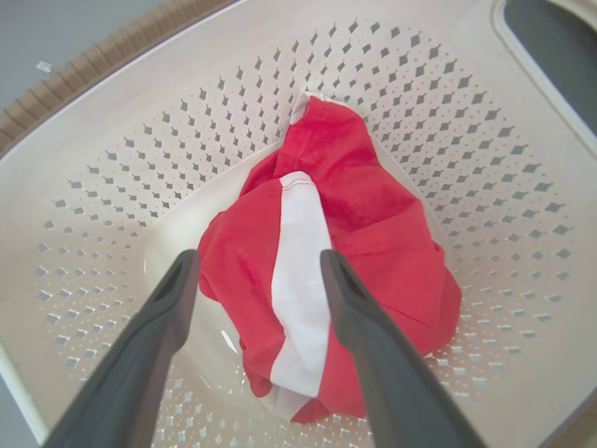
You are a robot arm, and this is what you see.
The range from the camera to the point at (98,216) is 17.6 centimeters.
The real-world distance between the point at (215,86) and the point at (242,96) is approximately 2.4 centimeters.
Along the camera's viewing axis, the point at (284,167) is 23.7 centimeters out.
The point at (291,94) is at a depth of 21.6 centimeters.
